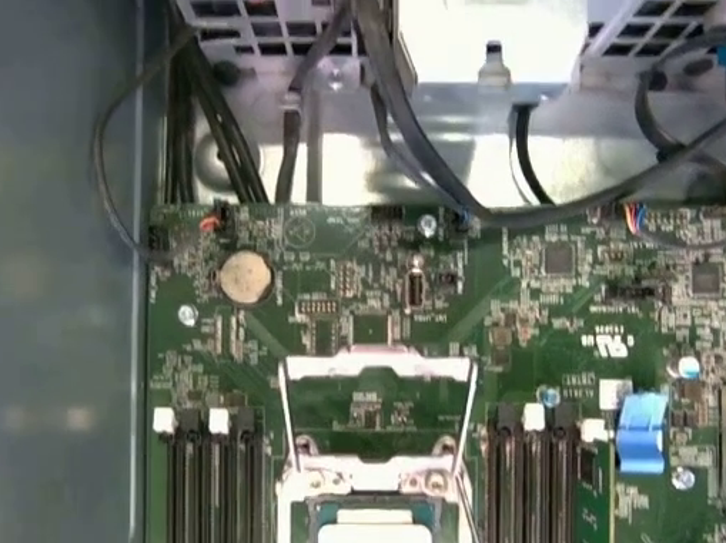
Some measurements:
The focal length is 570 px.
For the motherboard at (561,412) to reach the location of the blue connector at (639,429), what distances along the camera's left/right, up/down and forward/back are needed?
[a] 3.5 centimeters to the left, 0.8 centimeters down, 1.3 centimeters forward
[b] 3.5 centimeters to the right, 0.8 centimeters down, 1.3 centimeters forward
b
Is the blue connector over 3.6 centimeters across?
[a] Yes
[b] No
b
